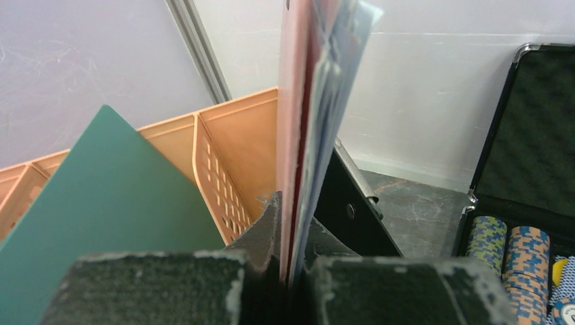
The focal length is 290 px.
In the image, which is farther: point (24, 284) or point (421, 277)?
point (24, 284)

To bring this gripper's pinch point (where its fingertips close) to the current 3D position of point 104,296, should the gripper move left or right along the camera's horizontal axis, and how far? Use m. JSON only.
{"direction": "left", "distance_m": 0.018}

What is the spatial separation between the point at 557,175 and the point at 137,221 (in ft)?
1.511

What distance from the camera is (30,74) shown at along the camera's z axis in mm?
350

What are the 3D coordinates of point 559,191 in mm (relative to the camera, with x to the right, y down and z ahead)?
(328, 34, 356)

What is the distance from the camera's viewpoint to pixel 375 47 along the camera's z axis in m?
0.403

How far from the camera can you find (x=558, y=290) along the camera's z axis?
0.325 metres

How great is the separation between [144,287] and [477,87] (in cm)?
44.6

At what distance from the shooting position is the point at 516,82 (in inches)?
12.89

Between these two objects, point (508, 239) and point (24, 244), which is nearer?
point (24, 244)

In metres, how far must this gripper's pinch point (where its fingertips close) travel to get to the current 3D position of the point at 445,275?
0.118

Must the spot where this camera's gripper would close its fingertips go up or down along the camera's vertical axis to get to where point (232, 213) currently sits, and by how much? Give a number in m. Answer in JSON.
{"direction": "down", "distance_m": 0.031}

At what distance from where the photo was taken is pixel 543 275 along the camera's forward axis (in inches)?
12.87

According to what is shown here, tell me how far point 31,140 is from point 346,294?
0.474 m

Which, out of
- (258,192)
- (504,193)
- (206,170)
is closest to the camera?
(206,170)

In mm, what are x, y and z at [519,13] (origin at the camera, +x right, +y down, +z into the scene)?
(240, -158, 307)

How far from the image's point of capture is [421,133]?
46.5cm

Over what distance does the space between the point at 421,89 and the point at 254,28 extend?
0.276 metres

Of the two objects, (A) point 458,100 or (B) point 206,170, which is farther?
(A) point 458,100

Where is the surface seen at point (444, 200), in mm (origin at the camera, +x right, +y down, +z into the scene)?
(242, 58, 463)

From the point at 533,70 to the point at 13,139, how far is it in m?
0.604

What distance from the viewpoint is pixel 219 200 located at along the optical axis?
0.840 feet

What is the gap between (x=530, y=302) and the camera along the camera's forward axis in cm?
31.0

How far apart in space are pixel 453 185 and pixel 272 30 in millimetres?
386

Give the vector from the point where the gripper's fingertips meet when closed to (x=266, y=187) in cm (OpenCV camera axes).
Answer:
(-2.9, 1.0, 20.5)

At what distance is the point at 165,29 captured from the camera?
19.16 inches

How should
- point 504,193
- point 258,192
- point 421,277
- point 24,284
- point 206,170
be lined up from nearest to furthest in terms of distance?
1. point 421,277
2. point 24,284
3. point 206,170
4. point 258,192
5. point 504,193
